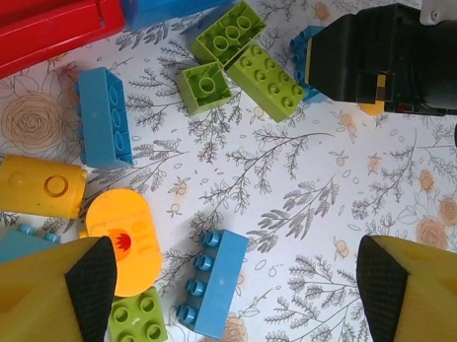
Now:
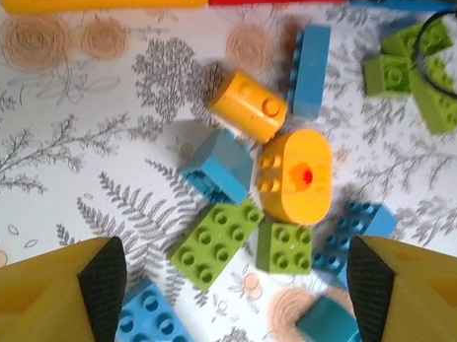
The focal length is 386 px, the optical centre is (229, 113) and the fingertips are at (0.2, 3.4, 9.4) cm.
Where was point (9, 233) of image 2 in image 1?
out of view
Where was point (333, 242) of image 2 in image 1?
[189, 289]
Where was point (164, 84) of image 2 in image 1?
out of view
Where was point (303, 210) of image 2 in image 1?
[130, 279]
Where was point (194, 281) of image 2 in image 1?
out of view
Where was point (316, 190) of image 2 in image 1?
[139, 252]
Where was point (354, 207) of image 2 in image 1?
[204, 240]
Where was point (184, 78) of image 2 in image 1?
out of view
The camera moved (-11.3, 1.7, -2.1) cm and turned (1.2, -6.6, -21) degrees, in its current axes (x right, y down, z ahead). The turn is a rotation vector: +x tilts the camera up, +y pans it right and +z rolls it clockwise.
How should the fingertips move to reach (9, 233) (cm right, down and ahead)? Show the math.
In image 1: out of view, so can't triangulate
Estimated depth ~ 21.2 cm
Right of the camera = (x - centre x) * depth / focal length = (9 - 229) * 21.2 / 386 = -12.1 cm
Down from the camera = (y - centre y) * depth / focal length = (233 - 113) * 21.2 / 386 = 6.6 cm
From the fingertips = (right, down, depth) - fingertips = (-12.1, 6.6, 21.2) - (0.2, 3.4, 9.4) = (-12.3, 3.2, 11.8) cm
If I closed now, would that point be between the fingertips? no
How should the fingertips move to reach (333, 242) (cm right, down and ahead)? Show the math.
In image 1: (189, 289)
Lens distortion: small
Without the rotation = (189, 289) rotated by (-1.2, 6.6, 21) degrees = (171, 278)
Disparity in x = 171 - 333 = -162 px
Pixels from centre = 171 - 229 = -58 px
Depth = (focal length * move right - pixels from centre * move ahead) / disparity = (386 * (-11.3) - (-58) * (-2.1)) / (-162) = (-4361.8 - 121.8) / (-162) = -4483.6 / (-162) = 27.7 cm
Right of the camera = (x - centre x) * depth / focal length = (333 - 229) * 27.7 / 386 = 7.5 cm
Down from the camera = (y - centre y) * depth / focal length = (242 - 113) * 27.7 / 386 = 9.3 cm
From the fingertips = (right, down, depth) - fingertips = (7.5, 9.3, 27.7) - (0.2, 3.4, 9.4) = (7.3, 5.9, 18.3) cm
If I closed now, would that point be between the fingertips? no
